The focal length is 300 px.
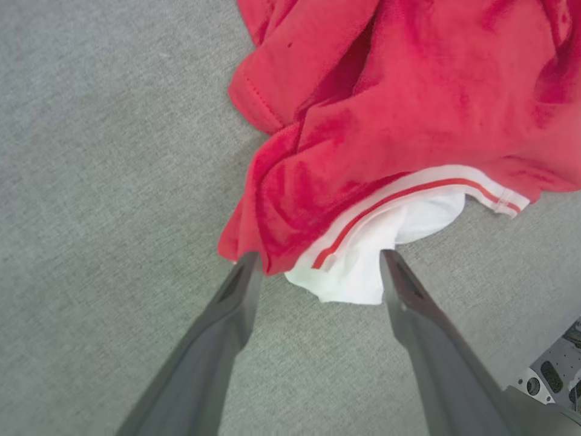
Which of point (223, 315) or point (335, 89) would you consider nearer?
point (223, 315)

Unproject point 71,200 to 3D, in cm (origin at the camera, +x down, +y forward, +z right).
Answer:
(-0.9, 15.4, -10.6)

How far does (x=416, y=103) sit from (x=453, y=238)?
93mm

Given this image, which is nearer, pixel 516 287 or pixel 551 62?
pixel 551 62

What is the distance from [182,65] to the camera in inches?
6.24

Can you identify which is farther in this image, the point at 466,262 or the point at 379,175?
the point at 466,262

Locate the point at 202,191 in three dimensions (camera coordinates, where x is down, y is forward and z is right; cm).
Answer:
(-1.4, 15.7, -4.4)

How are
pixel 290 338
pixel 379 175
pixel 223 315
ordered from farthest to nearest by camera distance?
pixel 290 338, pixel 379 175, pixel 223 315

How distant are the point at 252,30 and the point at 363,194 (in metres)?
0.107

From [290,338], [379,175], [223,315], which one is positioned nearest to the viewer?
[223,315]

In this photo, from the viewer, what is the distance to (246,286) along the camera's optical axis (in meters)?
0.086

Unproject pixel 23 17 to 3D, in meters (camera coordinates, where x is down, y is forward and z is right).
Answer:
(-0.105, 0.159, -0.140)

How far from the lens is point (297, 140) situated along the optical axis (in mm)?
140

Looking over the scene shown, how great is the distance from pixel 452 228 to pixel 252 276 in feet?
0.448

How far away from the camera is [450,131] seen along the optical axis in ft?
0.400

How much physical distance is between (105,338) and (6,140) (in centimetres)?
10.8

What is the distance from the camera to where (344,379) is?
0.171 metres

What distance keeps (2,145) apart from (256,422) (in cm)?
19.1

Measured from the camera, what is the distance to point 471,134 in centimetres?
12.5

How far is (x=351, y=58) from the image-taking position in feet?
0.463

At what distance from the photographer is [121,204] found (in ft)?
0.509

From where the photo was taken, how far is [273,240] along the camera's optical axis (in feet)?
0.452

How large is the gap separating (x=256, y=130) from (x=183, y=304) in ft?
0.316
